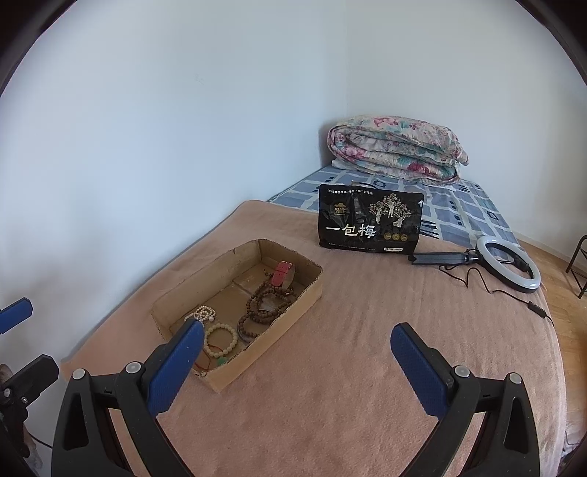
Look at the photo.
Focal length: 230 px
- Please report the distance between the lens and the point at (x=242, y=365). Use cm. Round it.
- 27 centimeters from the camera.
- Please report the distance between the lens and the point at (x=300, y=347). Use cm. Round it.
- 32 centimeters from the camera.
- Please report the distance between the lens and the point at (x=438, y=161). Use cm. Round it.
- 89 centimeters from the camera.
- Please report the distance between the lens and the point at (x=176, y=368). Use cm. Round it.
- 8 centimeters from the camera.
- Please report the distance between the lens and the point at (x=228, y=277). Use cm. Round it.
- 43 centimeters from the camera.
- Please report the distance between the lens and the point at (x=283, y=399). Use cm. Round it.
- 25 centimeters from the camera.
